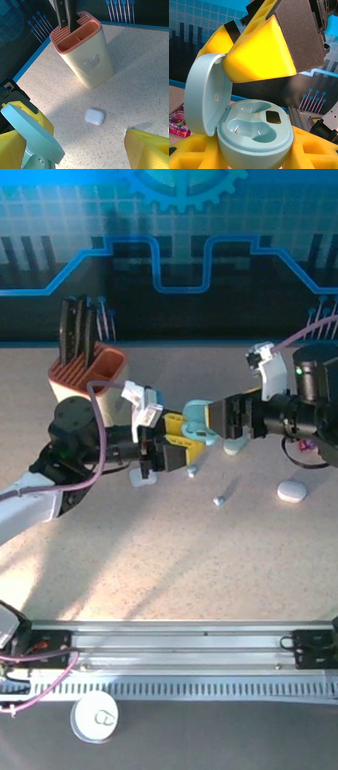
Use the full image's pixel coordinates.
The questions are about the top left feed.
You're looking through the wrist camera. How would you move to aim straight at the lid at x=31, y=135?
left 27 millimeters and up 7 millimeters
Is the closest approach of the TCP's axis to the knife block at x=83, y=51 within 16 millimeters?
nope
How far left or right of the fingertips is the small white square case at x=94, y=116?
right 64 millimeters
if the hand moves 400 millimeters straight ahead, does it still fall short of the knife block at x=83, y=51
nope
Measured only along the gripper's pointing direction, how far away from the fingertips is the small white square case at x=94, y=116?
268 millimeters
